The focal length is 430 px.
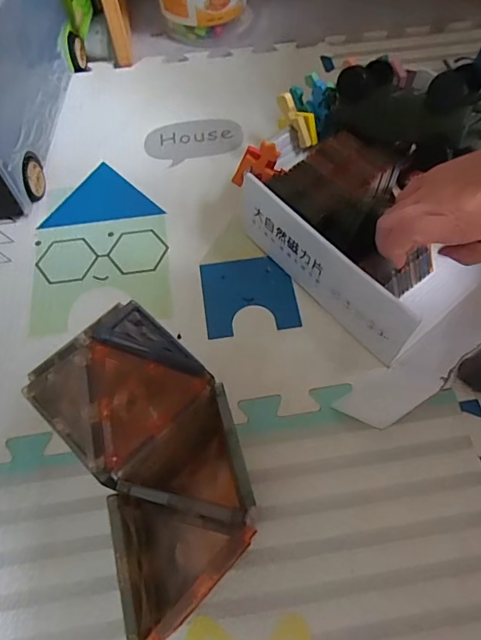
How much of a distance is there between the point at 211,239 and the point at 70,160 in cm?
23.6

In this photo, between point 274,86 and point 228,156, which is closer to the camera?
point 228,156

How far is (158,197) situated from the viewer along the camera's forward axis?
553mm

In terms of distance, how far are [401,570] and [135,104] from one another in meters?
0.643

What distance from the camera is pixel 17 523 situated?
373 millimetres

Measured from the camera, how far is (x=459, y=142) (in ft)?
1.423

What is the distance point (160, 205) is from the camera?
0.547m

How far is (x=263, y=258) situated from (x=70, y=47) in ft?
1.524

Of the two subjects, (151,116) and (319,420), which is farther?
(151,116)

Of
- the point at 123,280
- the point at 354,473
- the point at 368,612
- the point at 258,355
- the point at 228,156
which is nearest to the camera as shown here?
the point at 368,612

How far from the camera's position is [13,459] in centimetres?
40.2

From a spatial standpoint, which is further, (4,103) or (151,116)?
(151,116)

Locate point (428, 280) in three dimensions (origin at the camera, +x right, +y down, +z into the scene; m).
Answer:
(0.205, -0.043, 0.466)

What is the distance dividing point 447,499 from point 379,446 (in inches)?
2.74

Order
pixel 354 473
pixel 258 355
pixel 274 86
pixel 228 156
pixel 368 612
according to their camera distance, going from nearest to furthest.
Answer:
1. pixel 368 612
2. pixel 354 473
3. pixel 258 355
4. pixel 228 156
5. pixel 274 86

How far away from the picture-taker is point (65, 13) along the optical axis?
0.645m

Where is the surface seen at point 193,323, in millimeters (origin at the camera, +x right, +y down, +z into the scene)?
(-48, 5, 464)

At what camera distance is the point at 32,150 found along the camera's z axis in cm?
53.7

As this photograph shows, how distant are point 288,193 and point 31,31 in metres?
0.394

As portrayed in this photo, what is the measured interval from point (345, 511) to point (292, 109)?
17.03 inches

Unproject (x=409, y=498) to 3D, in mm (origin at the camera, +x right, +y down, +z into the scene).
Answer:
(148, 156, 367)

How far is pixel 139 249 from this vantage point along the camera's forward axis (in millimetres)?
515

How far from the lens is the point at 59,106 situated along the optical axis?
2.035 ft
